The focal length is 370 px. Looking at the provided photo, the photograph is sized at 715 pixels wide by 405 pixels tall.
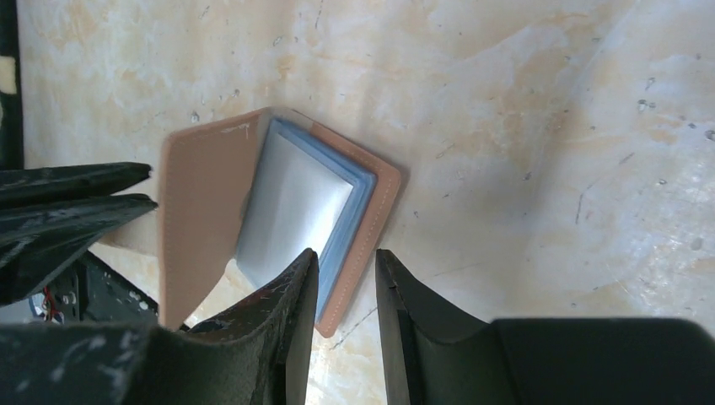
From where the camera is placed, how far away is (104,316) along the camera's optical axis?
360mm

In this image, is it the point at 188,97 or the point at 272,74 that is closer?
the point at 272,74

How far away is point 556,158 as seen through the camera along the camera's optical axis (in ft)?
0.448

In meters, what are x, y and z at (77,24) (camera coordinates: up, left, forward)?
(0.147, 0.228, 0.293)

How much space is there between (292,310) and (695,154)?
0.134 m

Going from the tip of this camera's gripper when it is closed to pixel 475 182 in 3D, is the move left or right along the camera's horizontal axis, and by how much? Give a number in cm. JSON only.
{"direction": "right", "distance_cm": 5.3}

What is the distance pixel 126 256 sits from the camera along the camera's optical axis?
0.321 m

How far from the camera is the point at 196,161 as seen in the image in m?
0.152

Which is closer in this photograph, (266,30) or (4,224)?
(4,224)

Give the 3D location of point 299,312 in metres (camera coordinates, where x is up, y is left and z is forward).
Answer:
(-0.028, 0.015, 0.096)

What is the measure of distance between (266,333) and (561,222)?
0.397 feet

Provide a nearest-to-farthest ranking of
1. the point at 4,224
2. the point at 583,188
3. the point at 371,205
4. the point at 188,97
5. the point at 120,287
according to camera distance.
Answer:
1. the point at 4,224
2. the point at 583,188
3. the point at 371,205
4. the point at 188,97
5. the point at 120,287

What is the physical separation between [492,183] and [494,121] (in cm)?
2.5

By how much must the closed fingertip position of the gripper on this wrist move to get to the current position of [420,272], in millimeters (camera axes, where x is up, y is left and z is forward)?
(-12, -34, 25)

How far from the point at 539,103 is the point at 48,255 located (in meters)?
0.200

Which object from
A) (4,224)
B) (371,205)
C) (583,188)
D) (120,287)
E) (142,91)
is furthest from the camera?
(120,287)

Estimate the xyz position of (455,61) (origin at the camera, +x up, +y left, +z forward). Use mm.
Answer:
(59, -40, 149)

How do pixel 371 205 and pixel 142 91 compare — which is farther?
pixel 142 91

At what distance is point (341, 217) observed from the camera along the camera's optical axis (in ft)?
0.591

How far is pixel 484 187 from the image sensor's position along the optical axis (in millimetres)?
152

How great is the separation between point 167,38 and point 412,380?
26.2 cm

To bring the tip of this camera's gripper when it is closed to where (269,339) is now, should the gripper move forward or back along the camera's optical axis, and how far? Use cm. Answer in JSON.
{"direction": "back", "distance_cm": 8.4}

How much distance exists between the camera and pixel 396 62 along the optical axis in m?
0.162

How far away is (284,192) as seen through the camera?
0.200 m

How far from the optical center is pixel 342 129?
18.2cm

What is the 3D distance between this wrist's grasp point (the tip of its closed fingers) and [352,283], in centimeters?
4.9
